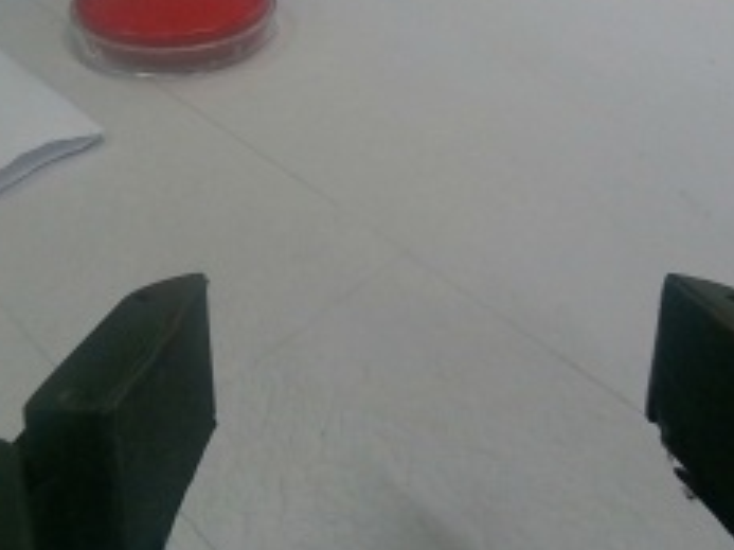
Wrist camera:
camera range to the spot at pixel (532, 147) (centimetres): 24
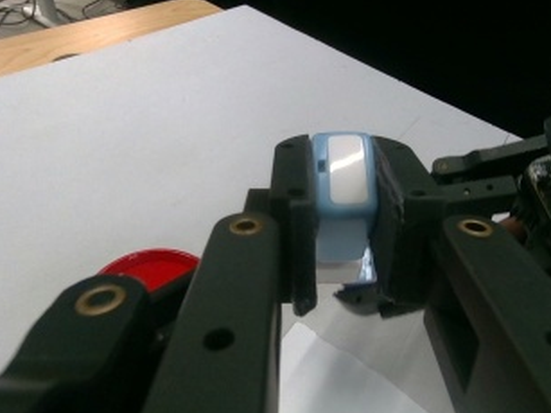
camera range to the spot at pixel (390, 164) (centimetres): 9
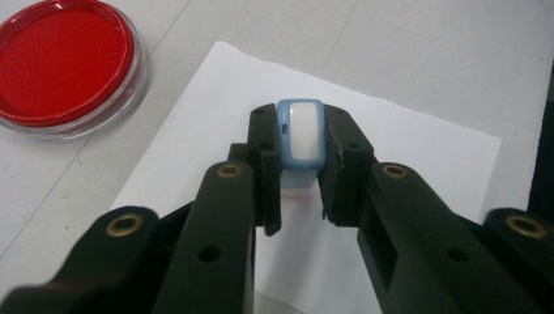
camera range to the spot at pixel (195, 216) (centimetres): 6
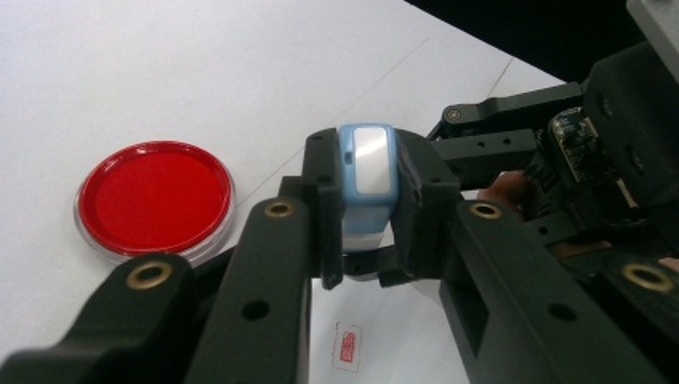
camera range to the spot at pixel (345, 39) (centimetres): 36
